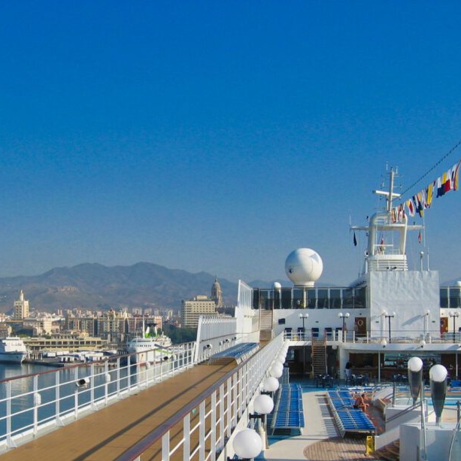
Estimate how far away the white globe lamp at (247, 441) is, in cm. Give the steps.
Endpoints: (231, 444), (263, 444)
True size ≈ 27.7 cm
Size in the image = 263 − 231 = 32 px
Focal length ≈ 680 px
Depth = focal length × true size ÷ size in the image = 680 × 27.7 ÷ 32 = 588.6 cm
